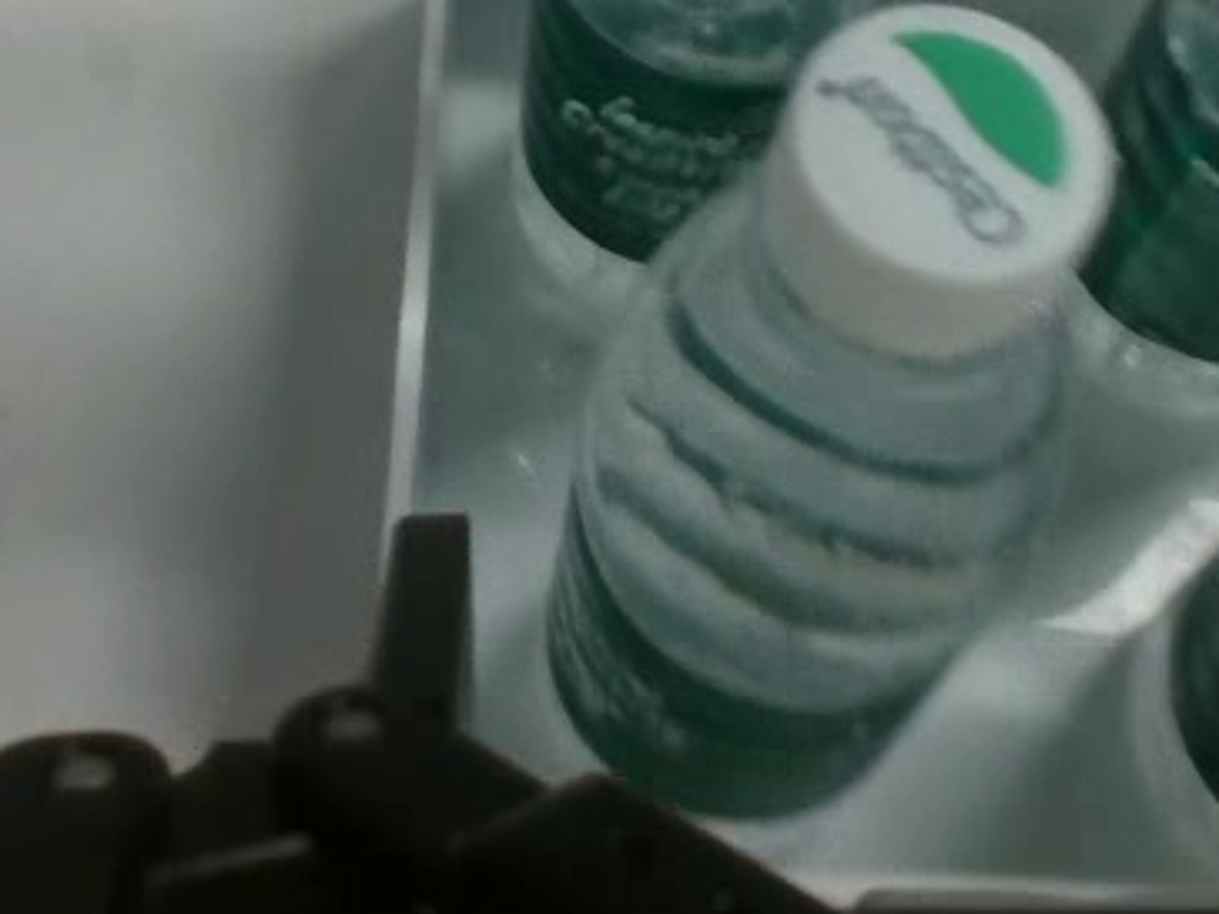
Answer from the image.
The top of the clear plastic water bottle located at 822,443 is 18.9 centimeters above the work surface.
